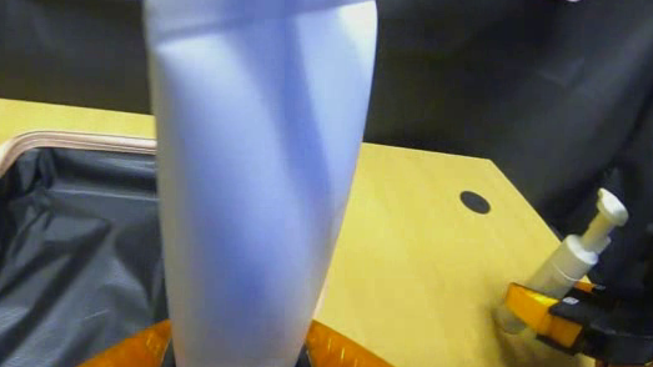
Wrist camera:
**Can you tell how far pixel (566, 201) is from the camera, in centimetres? Number only.**
81.6

**Can you tell how far pixel (527, 292) is from the camera, in centimetres? Number only.**
33.9

**Can you tell how far pixel (277, 348) is from the camera, in centimetres? Number only.**
9.2

